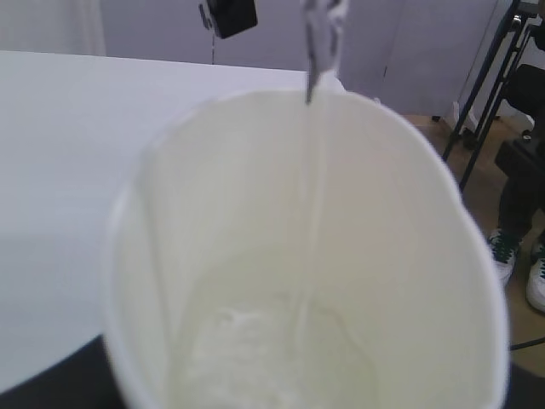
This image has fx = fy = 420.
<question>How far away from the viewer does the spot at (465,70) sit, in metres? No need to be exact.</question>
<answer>1.86</answer>
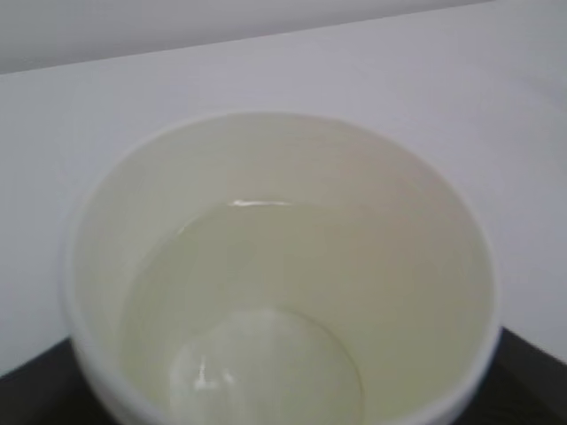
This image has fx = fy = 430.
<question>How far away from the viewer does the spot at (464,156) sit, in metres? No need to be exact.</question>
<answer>0.25</answer>
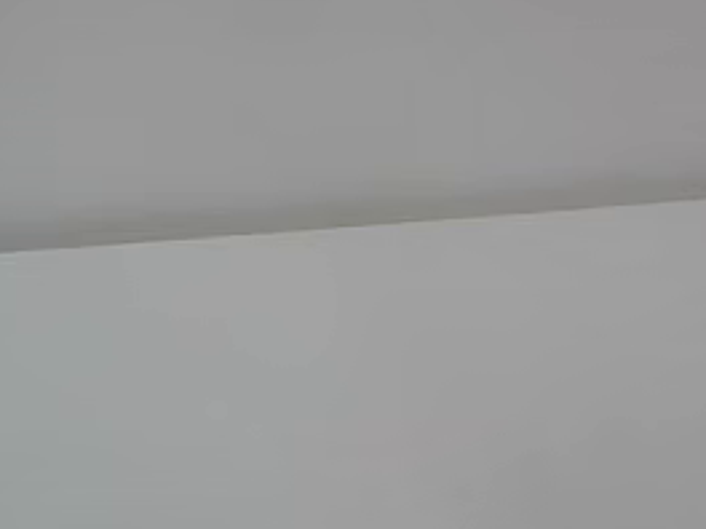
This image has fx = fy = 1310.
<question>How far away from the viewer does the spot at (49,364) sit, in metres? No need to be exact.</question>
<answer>0.50</answer>
